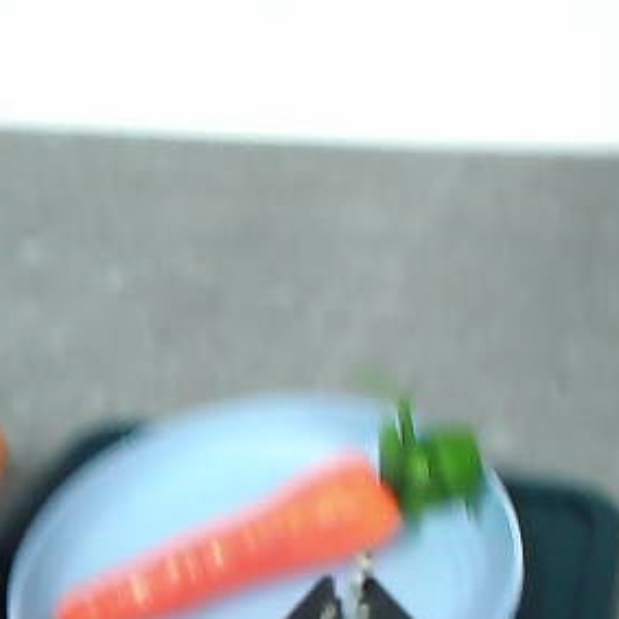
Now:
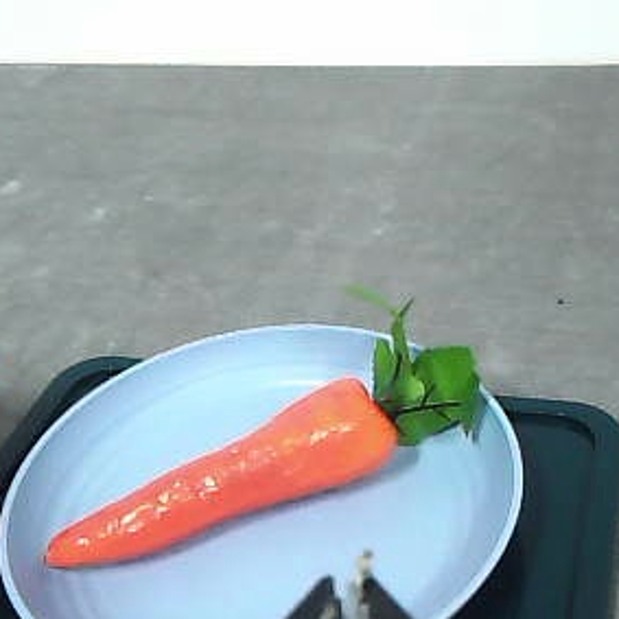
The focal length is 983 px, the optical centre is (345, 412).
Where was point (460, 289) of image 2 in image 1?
[465, 366]
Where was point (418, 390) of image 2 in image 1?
[423, 472]
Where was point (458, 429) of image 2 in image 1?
[459, 505]
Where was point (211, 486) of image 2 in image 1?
[218, 558]
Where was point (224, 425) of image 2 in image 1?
[232, 494]
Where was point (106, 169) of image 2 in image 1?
[123, 235]
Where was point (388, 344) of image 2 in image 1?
[394, 425]
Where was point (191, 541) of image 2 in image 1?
[196, 610]
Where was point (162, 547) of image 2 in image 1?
[168, 615]
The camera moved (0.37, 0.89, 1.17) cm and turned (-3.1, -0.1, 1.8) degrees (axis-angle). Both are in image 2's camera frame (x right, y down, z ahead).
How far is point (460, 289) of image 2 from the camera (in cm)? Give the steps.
In image 1: (465, 366)
Lens distortion: small
Without the rotation = (465, 366) rotated by (3.1, 0.1, -1.8) degrees = (465, 309)
Disparity in y = 309 - 289 = 20 px
Pixels from centre = 309 - 412 = -103 px
Depth = (focal length * move down - pixels from centre * move ahead) / disparity = (983 * 0.89 - (-103) * 1.17) / 20 = (874.87 - (-120.51)) / 20 = 995.38 / 20 = 49.8 cm
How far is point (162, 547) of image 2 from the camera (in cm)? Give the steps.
In image 1: (168, 615)
Lens distortion: small
Without the rotation = (168, 615) rotated by (3.1, 0.1, -1.8) degrees = (177, 565)
Disparity in y = 565 - 547 = 18 px
Pixels from centre = 565 - 412 = 153 px
Depth = (focal length * move down - pixels from centre * move ahead) / disparity = (983 * 0.89 - 153 * 1.17) / 18 = (874.87 - 179.01) / 18 = 695.86 / 18 = 38.7 cm
